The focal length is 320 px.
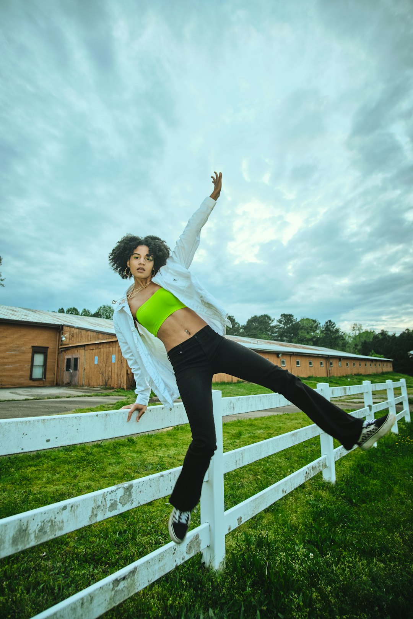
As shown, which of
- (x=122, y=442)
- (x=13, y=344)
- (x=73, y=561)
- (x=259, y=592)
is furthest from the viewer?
(x=13, y=344)

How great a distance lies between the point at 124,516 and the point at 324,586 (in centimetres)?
187

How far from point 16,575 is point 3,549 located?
4.28 feet

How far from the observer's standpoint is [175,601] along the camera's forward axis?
1.86 m

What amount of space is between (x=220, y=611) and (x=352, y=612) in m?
0.77

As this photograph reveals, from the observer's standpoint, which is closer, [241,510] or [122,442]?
[241,510]

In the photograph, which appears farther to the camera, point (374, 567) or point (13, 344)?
point (13, 344)

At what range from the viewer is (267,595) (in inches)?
75.2

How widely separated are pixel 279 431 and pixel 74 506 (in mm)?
6181

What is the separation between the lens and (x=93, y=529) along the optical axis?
2811 mm

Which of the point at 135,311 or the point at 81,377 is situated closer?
the point at 135,311

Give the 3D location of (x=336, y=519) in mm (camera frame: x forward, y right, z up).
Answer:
(3043, 1245, -2015)

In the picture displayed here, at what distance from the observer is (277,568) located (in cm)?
217

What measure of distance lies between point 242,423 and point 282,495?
522cm

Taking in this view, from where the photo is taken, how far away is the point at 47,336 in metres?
21.9

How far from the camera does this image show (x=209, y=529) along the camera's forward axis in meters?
2.22

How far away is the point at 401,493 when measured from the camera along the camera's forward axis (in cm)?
375

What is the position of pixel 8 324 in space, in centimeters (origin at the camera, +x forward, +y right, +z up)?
(1978, -1234, -97)

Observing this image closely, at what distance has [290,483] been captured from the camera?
10.3 ft

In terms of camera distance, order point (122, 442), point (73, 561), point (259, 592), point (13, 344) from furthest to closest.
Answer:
point (13, 344), point (122, 442), point (73, 561), point (259, 592)

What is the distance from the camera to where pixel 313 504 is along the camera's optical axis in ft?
11.2

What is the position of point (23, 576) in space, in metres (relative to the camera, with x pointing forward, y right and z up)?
(2.12, -1.22, -1.79)

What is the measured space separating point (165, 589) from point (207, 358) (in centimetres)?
145
